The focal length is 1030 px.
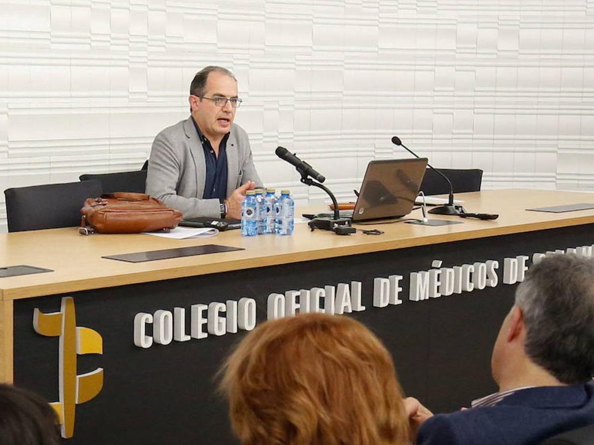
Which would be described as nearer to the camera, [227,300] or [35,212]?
[227,300]

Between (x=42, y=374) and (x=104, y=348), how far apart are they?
0.69ft

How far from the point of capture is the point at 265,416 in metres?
1.40

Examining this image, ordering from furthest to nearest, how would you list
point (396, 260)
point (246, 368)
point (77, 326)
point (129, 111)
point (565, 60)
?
point (565, 60)
point (129, 111)
point (396, 260)
point (77, 326)
point (246, 368)

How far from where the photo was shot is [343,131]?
684cm

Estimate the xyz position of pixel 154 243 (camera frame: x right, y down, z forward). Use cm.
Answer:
(-50, 7, 363)

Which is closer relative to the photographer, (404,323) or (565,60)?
(404,323)

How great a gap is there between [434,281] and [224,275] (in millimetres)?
1062

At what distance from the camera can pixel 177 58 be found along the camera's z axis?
5.86m

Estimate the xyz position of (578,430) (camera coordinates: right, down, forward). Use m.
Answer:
(0.42, 0.31, 1.54)

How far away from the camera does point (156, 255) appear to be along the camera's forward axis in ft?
10.8

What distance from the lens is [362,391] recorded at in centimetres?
140

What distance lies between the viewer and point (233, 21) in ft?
20.0

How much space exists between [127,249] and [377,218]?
4.23 ft

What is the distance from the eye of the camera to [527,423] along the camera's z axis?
1.79 meters

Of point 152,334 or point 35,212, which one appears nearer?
point 152,334

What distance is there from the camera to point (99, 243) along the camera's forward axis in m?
3.60

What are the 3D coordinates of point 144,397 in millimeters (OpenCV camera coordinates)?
(-460, 529, 3083)

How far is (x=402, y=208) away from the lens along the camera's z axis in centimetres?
441

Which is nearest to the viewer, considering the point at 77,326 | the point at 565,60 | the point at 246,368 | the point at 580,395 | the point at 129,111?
the point at 246,368

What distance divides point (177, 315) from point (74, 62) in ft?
8.64

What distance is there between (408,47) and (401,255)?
3.45 m

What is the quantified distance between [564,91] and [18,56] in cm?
411
